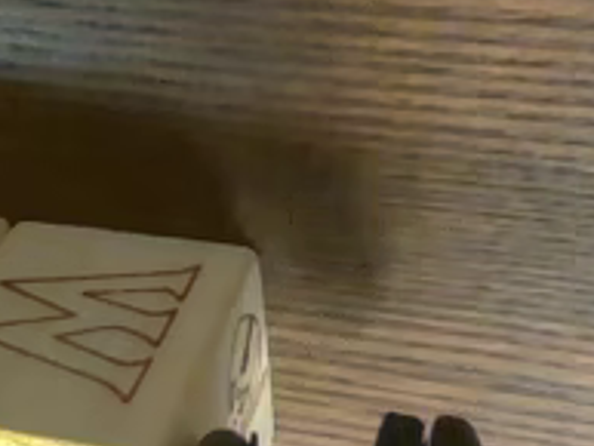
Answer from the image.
From where this photo was taken, how far away is point (432, 333)? [millimetres] Reply in plain English.
Answer:
The distance between the lens and point (432, 333) is 111 millimeters.
is point (512, 259) further away than 78 millimeters from cam
Yes or no?
Answer:
Yes
How far is it from point (133, 44) over to point (512, 259)? [millimetres] Reply in plain English.
Answer:
Between point (133, 44) and point (512, 259), the distance is 44 millimeters.
what is distance between point (78, 152) and point (198, 66)
[millimetres] Reply in plain English.
Answer:
Measured point to point, point (78, 152) and point (198, 66) are 19 millimeters apart.
What's the range from the camera to point (69, 293)? [millimetres] Reply in plain English.
Answer:
In this image, the depth of point (69, 293) is roughly 105 millimeters.
What's the distance to point (78, 152) from the camera position? [millimetres] Reply in plain English.
Answer:
The camera depth at point (78, 152) is 109 millimeters.
69 millimeters: is point (198, 66) farther than that from the camera? Yes or no?
Answer:
Yes
